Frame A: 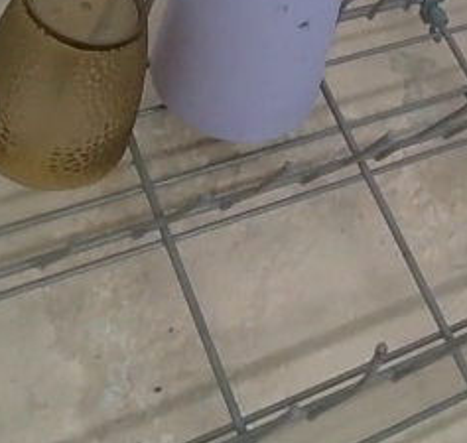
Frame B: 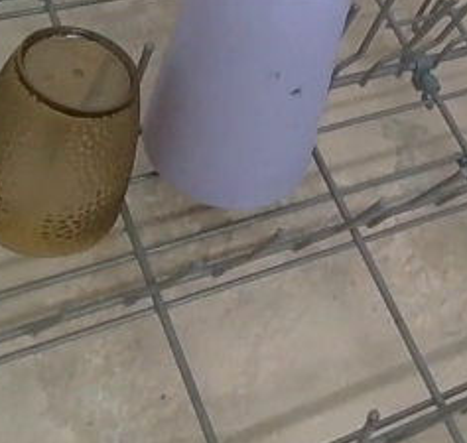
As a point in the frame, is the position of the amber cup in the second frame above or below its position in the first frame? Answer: below
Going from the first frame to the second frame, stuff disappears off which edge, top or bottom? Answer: bottom
